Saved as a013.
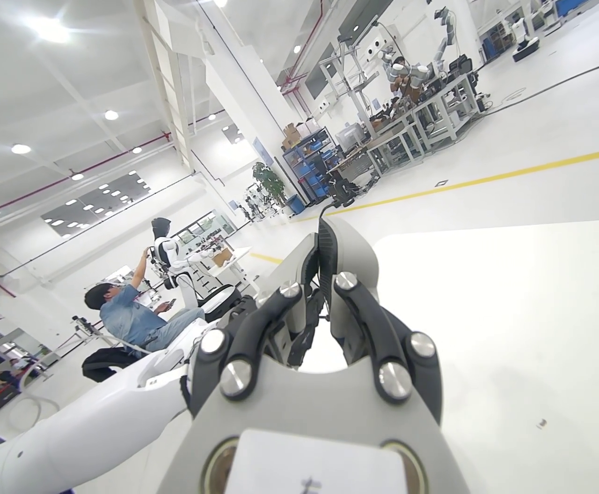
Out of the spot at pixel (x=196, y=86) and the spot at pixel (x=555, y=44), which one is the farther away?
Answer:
The spot at pixel (x=196, y=86)
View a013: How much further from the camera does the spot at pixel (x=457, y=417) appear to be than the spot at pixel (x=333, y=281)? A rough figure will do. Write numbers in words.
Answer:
Nineteen centimetres
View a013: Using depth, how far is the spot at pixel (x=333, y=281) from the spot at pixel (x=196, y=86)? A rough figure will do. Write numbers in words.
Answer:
Seven hundred twenty-four centimetres
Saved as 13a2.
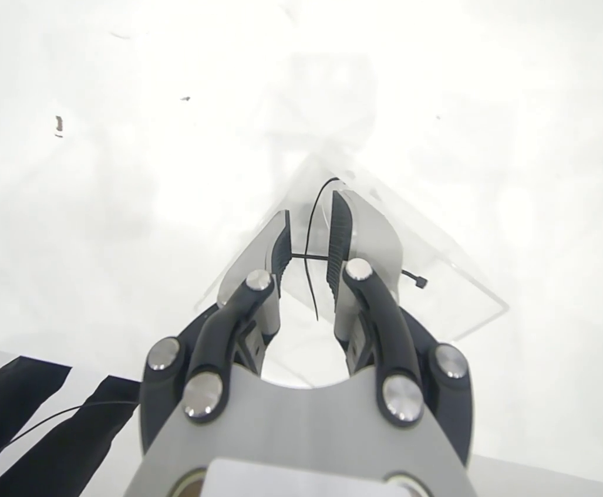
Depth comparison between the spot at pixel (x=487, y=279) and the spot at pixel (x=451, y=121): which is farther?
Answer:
The spot at pixel (x=487, y=279)
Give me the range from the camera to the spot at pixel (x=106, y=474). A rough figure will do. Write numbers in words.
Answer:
Two hundred one centimetres
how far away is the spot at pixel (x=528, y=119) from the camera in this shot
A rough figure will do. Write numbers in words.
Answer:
Ten centimetres
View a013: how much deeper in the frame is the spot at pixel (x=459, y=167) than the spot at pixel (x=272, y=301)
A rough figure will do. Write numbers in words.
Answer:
Two hundred forty-nine centimetres
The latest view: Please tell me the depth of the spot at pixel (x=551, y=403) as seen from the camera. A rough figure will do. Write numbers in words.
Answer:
Eighteen centimetres
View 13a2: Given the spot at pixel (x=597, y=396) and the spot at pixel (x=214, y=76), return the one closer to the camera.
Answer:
The spot at pixel (x=214, y=76)
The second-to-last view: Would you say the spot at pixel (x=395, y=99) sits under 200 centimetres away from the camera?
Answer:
No
